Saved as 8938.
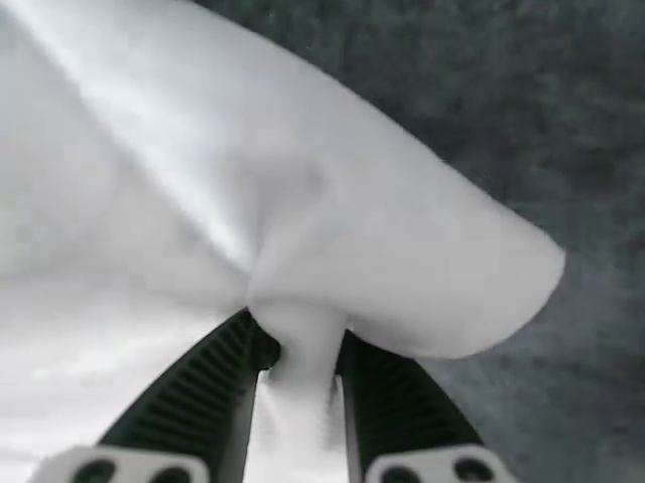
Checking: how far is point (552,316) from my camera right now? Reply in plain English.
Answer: 13.7 centimeters or so.
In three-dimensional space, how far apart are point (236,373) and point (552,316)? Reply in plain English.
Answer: Roughly 9.5 centimeters.
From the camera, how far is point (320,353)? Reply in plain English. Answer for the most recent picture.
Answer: Maybe 12.1 centimeters.
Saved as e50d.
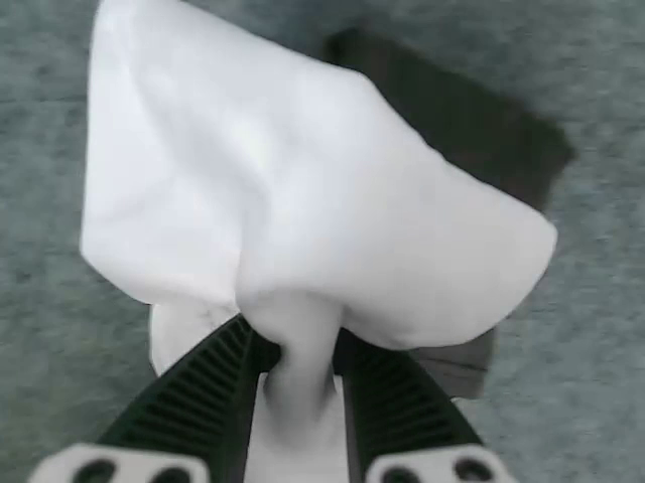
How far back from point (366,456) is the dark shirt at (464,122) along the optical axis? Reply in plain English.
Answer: Around 16.5 centimeters, I think.
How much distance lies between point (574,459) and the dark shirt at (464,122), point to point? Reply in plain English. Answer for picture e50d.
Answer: approx 25.5 centimeters
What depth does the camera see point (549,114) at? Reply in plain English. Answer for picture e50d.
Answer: That's 27.7 centimeters.
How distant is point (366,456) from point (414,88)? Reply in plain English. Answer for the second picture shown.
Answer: Just about 20.4 centimeters.
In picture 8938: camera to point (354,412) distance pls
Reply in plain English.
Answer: Maybe 9.3 centimeters.
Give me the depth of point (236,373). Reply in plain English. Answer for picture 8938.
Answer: The depth is 10.1 centimeters.
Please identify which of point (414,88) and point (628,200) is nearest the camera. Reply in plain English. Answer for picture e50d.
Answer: Point (414,88), by the look of it.
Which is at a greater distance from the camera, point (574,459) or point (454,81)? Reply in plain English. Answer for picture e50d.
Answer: The farther one is point (574,459).
